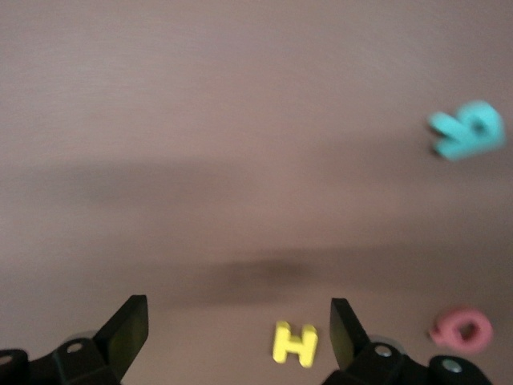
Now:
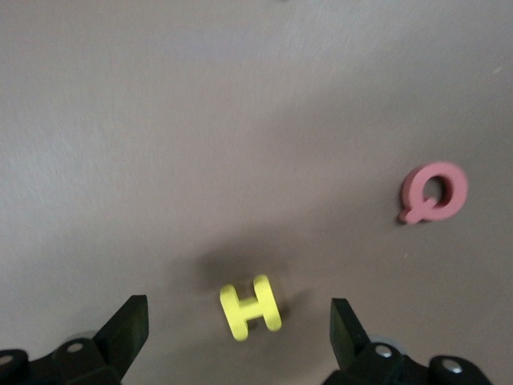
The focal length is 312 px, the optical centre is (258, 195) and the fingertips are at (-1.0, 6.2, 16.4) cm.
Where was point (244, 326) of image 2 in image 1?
[283, 354]
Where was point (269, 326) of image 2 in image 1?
[301, 363]
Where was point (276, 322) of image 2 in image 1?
[307, 362]
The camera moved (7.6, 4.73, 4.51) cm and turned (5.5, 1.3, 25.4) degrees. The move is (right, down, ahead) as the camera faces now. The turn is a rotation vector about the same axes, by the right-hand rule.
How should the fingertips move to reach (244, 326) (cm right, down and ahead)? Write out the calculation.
In image 1: (283, 354)
Lens distortion: small
Without the rotation = (283, 354) rotated by (-5.5, -1.3, -25.4) degrees = (353, 366)
Disparity in x = 353 − 244 = 109 px
Pixels from centre = 353 − 258 = 95 px
Depth = (focal length × move right − pixels from centre × move ahead) / disparity = (312 × 7.6 − 95 × 4.51) / 109 = (2371.2 − 428.45) / 109 = 1942.75 / 109 = 17.8 cm
Right of the camera = (x − centre x) × depth / focal length = (244 − 258) × 17.8 / 312 = -0.8 cm
Down from the camera = (y − centre y) × depth / focal length = (326 − 195) × 17.8 / 312 = 7.5 cm
From the fingertips = (right, down, depth) − fingertips = (-0.8, 7.5, 17.8) − (-1.0, 6.2, 16.4) = (0.2, 1.3, 1.4) cm
Would the fingertips close on that exact spot? maybe
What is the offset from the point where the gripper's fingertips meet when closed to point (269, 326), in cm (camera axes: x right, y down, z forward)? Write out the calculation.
In image 1: (301, 363)
Lens distortion: small
Without the rotation = (301, 363) rotated by (-5.5, -1.3, -25.4) degrees = (374, 366)
Disparity in x = 374 − 269 = 105 px
Pixels from centre = 374 − 258 = 116 px
Depth = (focal length × move right − pixels from centre × move ahead) / disparity = (312 × 7.6 − 116 × 4.51) / 105 = (2371.2 − 523.16) / 105 = 1848.04 / 105 = 17.6 cm
Right of the camera = (x − centre x) × depth / focal length = (269 − 258) × 17.6 / 312 = 0.6 cm
Down from the camera = (y − centre y) × depth / focal length = (326 − 195) × 17.6 / 312 = 7.4 cm
From the fingertips = (right, down, depth) − fingertips = (0.6, 7.4, 17.6) − (-1.0, 6.2, 16.4) = (1.6, 1.2, 1.2) cm
Would the fingertips close on that exact spot? maybe
